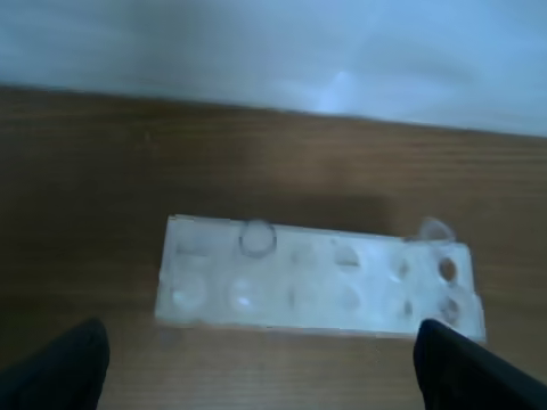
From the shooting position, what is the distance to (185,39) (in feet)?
0.829

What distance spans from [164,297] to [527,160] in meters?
0.373

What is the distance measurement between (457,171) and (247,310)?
0.261m

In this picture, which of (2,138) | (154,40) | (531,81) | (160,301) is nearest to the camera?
(160,301)

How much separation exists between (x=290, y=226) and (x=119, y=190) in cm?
13.9

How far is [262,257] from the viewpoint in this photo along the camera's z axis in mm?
202

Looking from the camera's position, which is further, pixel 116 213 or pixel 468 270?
pixel 116 213

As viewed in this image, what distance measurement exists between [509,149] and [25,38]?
17.02 inches

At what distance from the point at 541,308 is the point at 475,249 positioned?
0.241ft

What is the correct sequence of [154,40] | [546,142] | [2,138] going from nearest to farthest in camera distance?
1. [154,40]
2. [2,138]
3. [546,142]

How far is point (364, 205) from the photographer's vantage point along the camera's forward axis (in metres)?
0.324

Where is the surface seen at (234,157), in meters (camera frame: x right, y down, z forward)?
(-0.034, -0.040, 0.313)

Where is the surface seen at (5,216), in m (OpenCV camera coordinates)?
(-0.197, 0.009, 0.262)

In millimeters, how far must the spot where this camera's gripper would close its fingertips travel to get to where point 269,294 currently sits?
104

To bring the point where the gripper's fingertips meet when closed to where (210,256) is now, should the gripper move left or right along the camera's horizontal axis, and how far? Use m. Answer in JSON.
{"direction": "left", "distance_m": 0.030}

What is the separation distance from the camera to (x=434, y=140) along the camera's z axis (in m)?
0.361

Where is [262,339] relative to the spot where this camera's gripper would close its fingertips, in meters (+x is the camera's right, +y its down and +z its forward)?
(-0.004, 0.064, 0.177)

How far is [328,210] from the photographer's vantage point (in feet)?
1.035

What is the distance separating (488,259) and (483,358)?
29.7cm

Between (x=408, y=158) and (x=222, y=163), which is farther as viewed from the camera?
(x=408, y=158)

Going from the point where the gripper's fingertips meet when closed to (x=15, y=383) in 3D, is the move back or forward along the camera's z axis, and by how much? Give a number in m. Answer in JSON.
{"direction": "back", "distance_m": 0.033}

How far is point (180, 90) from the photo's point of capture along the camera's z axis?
30.7 centimetres

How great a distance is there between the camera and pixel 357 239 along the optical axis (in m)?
0.215

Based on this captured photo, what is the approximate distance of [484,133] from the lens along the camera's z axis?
1.233 feet

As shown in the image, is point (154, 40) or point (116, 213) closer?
point (154, 40)

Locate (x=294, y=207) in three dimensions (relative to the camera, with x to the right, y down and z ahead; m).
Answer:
(0.017, 0.002, 0.310)

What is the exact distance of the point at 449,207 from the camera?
1.116ft
